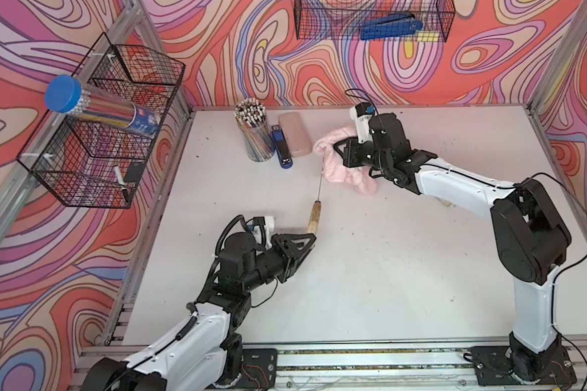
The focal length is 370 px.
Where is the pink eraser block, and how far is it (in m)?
(298, 145), 1.102 m
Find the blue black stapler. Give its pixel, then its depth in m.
(280, 144), 1.082 m
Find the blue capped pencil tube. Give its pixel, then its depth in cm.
(65, 94), 63.4 cm
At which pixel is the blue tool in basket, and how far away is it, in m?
(407, 25), 0.874 m
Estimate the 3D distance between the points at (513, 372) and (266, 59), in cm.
99.9
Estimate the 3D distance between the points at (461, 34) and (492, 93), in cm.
29.9
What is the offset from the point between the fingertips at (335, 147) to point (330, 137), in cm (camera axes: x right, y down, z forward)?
-1.2, -2.5, -2.1
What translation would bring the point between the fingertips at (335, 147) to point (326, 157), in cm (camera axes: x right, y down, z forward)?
-2.2, 2.4, -1.3
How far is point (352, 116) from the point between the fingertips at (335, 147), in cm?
10.8
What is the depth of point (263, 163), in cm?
108.9
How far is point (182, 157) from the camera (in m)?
1.10
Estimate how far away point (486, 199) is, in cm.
55.1
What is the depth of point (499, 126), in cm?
118.9
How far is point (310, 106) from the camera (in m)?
1.26
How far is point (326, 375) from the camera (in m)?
0.74
